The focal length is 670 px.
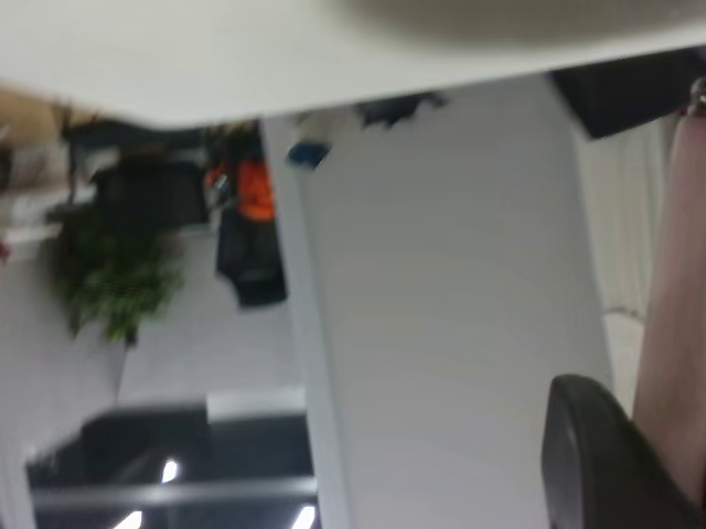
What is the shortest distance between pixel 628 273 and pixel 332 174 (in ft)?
2.027

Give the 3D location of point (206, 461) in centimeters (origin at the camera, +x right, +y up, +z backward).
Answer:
(-100.9, -124.5, -446.6)

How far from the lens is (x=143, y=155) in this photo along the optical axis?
293.9 cm

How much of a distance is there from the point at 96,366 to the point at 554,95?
4093mm

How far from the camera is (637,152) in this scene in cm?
116.0

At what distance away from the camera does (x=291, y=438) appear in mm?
4287

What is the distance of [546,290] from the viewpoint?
1359 millimetres

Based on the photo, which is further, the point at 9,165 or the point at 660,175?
the point at 9,165

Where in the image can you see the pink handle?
(675, 330)

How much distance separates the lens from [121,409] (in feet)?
15.113

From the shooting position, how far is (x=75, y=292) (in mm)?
4596

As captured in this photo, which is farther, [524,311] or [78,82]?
[524,311]

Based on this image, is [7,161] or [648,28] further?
[7,161]

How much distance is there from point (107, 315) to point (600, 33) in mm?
4474

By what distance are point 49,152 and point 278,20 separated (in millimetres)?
3328

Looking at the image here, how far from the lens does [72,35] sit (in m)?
0.355

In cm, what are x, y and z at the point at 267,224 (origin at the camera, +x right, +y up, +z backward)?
(-46.9, 24.3, -340.6)

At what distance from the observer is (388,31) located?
0.414m
